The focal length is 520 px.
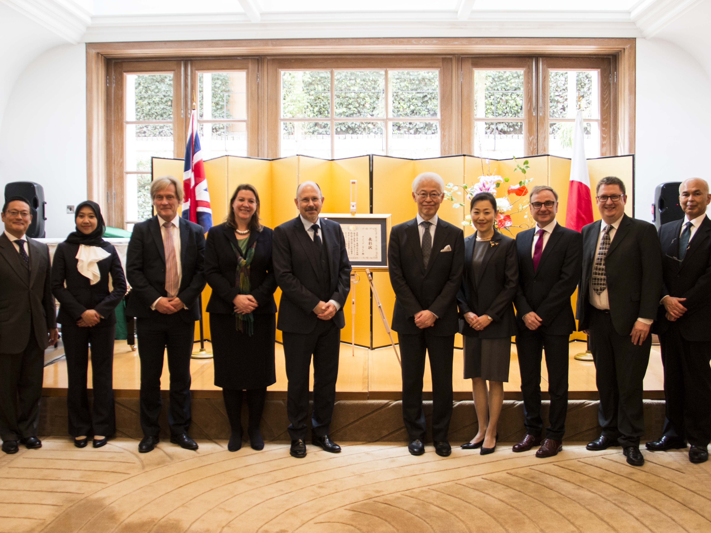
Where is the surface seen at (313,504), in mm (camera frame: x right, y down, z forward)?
(-211, 1208, 2642)

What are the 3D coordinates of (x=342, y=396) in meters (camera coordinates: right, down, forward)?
(-0.09, 0.88, 3.54)

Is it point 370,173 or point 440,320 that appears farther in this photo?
point 370,173

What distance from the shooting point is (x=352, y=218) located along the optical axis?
4.42 metres

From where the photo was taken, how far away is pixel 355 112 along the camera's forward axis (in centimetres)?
651

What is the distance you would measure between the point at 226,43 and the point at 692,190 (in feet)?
17.2

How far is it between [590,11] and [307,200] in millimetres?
4833

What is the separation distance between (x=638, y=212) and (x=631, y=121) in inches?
43.0

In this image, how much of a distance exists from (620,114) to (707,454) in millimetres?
4449

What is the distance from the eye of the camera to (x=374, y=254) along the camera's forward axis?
173 inches

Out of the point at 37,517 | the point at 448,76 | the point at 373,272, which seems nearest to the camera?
the point at 37,517

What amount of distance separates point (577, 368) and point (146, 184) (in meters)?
5.41

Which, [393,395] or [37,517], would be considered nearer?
[37,517]

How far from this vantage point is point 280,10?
6.00 meters

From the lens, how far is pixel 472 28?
240 inches

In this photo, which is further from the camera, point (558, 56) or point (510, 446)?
point (558, 56)

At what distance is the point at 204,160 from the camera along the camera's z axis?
5888 mm

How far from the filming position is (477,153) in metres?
6.45

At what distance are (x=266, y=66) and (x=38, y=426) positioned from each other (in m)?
4.72

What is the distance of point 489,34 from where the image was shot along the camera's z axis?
6151mm

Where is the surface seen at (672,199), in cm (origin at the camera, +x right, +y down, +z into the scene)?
(326, -69, 535)

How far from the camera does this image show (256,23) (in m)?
6.07

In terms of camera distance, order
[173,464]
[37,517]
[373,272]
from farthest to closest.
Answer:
1. [373,272]
2. [173,464]
3. [37,517]
